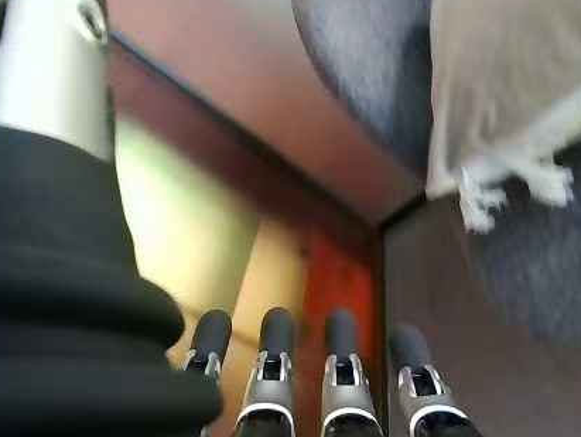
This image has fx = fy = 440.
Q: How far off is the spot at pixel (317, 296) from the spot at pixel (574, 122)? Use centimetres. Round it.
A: approx. 77 centimetres
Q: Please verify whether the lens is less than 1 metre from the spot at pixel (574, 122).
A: yes
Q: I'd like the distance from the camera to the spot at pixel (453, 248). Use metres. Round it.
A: approx. 1.14 metres
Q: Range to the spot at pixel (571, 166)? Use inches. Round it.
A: approx. 18 inches
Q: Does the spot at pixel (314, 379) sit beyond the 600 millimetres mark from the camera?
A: yes
